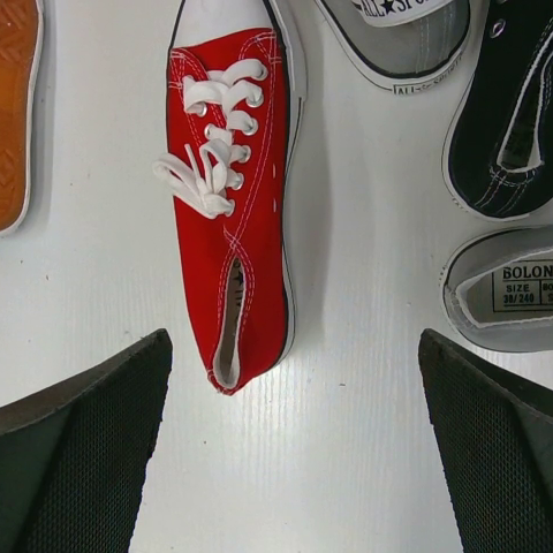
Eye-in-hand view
<question>From the gripper's fingertips, is the black sneaker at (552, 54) farther than 300 millimetres away in a straight line?
(A) Yes
(B) No</question>
<answer>B</answer>
<question>To put the black sneaker where the red shoe is, should it go right or left in the photo?
(A) left
(B) right</question>
<answer>A</answer>
